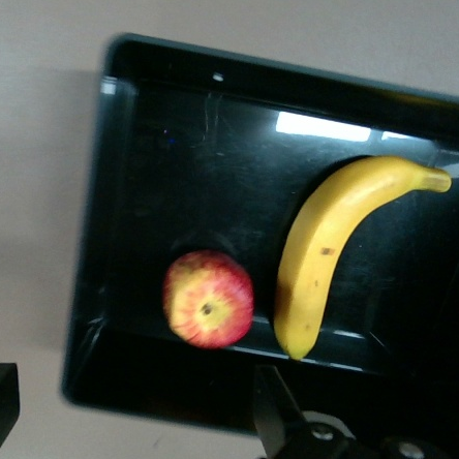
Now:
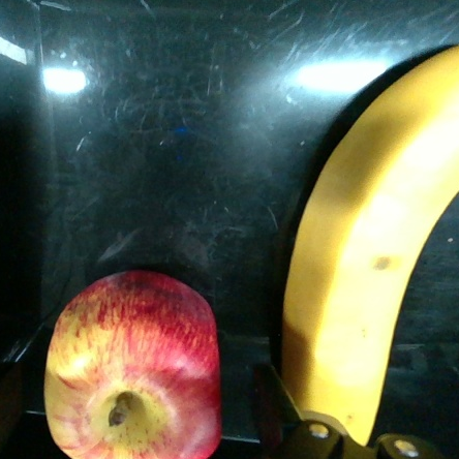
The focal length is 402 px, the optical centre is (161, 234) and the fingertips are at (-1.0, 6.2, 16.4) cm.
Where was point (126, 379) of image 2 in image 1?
[214, 293]
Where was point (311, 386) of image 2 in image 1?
[290, 310]
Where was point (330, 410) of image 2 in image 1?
[298, 323]
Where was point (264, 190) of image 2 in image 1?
[272, 214]
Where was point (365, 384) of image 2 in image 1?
[315, 310]
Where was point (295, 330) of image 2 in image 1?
[284, 283]
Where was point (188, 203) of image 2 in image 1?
[233, 217]
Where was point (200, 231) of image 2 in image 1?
[237, 232]
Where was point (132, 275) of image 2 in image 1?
[207, 251]
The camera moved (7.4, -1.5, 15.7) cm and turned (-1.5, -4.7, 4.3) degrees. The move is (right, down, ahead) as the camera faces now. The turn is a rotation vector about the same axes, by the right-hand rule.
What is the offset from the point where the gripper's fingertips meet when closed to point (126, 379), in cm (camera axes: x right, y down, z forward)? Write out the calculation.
In image 1: (214, 293)
Lens distortion: small
Corrected for the turn = (214, 293) rotated by (1.5, 4.7, -4.3) degrees = (252, 278)
Parallax in x = 252 - 126 = 126 px
Pixels from centre = 252 - 161 = 91 px
Depth = (focal length * move right - pixels from centre * move ahead) / parallax = (402 * 7.4 - 91 * 15.7) / 126 = (2974.8 - 1428.7) / 126 = 1546.1 / 126 = 12.3 cm
Right of the camera = (x - centre x) * depth / focal length = (126 - 161) * 12.3 / 402 = -1.1 cm
Down from the camera = (y - centre y) * depth / focal length = (379 - 234) * 12.3 / 402 = 4.4 cm
From the fingertips = (right, down, depth) - fingertips = (-1.1, 4.4, 12.3) - (-1.0, 6.2, 16.4) = (-0.1, -1.8, -4.1) cm
Would closing now pinch that exact spot? no
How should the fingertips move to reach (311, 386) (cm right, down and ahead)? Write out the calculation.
In image 1: (290, 310)
Lens distortion: small
Corrected for the turn = (290, 310) rotated by (1.5, 4.7, -4.3) degrees = (332, 290)
Parallax in y = 290 - 386 = -96 px
Pixels from centre = 290 - 234 = 56 px
Depth = (focal length * move down - pixels from centre * move ahead) / parallax = (402 * (-1.5) - 56 * 15.7) / (-96) = (-603 - 879.2) / (-96) = -1482.2 / (-96) = 15.4 cm
Right of the camera = (x - centre x) * depth / focal length = (311 - 161) * 15.4 / 402 = 5.7 cm
Down from the camera = (y - centre y) * depth / focal length = (386 - 234) * 15.4 / 402 = 5.8 cm
From the fingertips = (right, down, depth) - fingertips = (5.7, 5.8, 15.4) - (-1.0, 6.2, 16.4) = (6.7, -0.4, -1.0) cm
Would closing now pinch that exact spot? no
